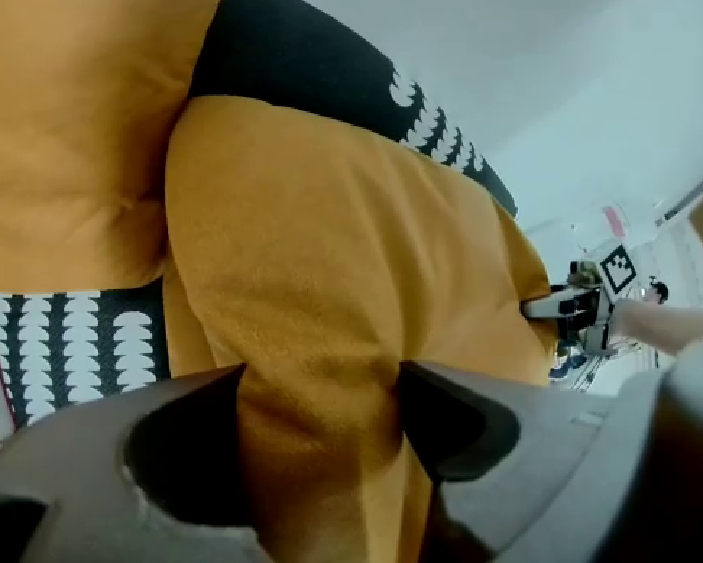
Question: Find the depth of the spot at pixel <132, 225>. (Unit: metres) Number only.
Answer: 0.139

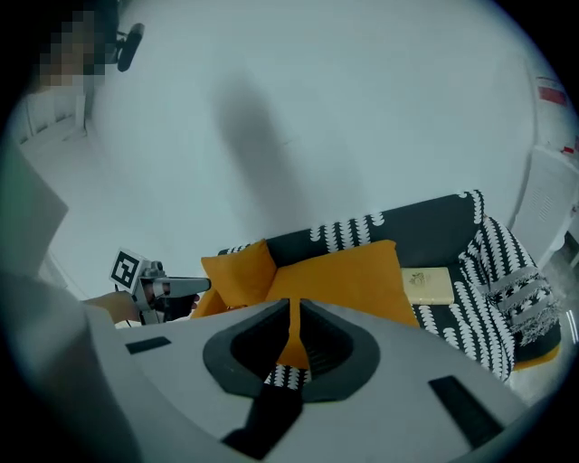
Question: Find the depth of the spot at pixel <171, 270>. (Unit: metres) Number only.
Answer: 1.176

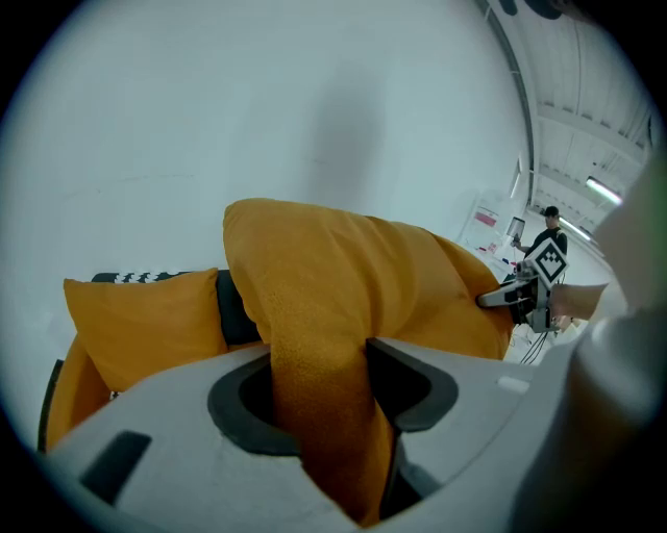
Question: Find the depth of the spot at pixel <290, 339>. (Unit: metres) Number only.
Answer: 0.081

